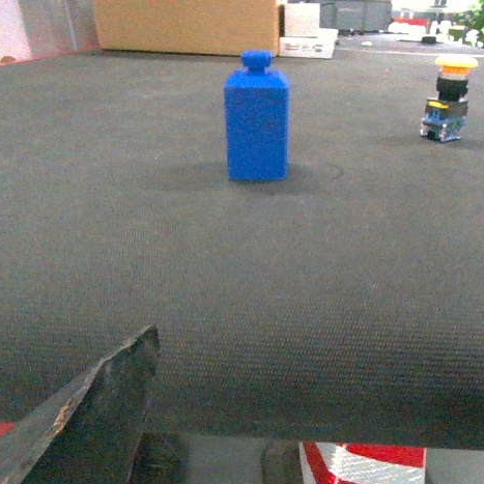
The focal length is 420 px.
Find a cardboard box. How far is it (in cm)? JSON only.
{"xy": [319, 47], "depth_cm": 108.8}
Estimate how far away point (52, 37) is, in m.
1.02
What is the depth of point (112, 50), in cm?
108.9
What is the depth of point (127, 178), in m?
0.33
